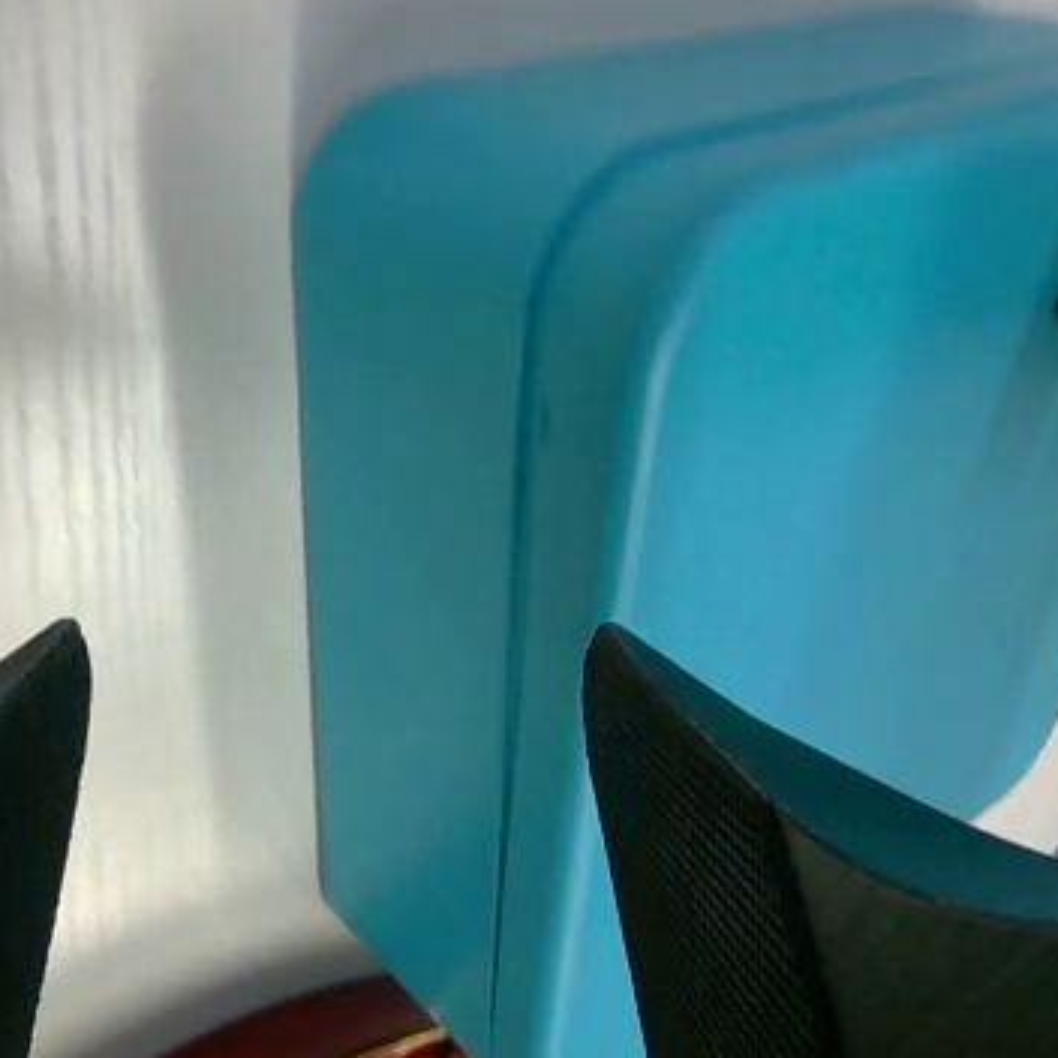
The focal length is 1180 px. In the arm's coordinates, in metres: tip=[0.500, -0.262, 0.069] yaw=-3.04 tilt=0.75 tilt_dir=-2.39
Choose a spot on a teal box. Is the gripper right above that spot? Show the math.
Teal box: pixel (680, 341)
Going straight down, the gripper lands at: (145, 514)
Error right in the picture ≈ 0.034 m
Error up in the picture ≈ 0.041 m
Picture right, in the arm's axes = (cos(yaw), sin(yaw)) = (cos(-3.04), sin(-3.04)) = (-0.995, -0.101)
Picture up, in the arm's axes = (-sin(yaw), cos(yaw)) = (0.101, -0.995)
Move = error right · picture right + error up · picture up = 0.034 · (-0.995, -0.101) + 0.041 · (0.101, -0.995) = (-0.030, -0.044) m
Goal = tip + move = (0.500, -0.262) + (-0.030, -0.044) = (0.470, -0.306) m
Length of the move = √((-0.030)² + (-0.044)²) = 0.053 m
Lined up (within 0.02 m)? 0.053 ≥ 0.02, so no
